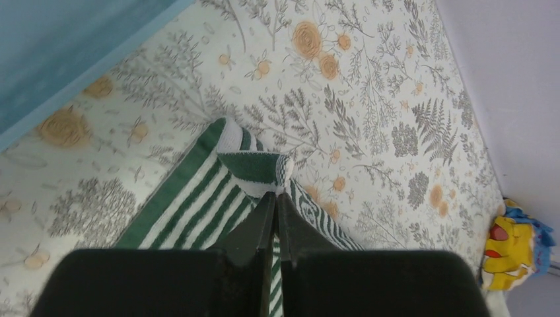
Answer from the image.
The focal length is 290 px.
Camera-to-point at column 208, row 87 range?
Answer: 26 centimetres
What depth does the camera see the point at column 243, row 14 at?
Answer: 27 centimetres
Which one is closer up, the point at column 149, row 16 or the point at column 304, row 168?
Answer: the point at column 149, row 16
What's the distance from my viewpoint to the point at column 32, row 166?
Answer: 20 centimetres
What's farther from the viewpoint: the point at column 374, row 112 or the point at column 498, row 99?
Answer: the point at column 498, row 99
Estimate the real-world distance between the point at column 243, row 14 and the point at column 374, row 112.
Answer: 21 centimetres
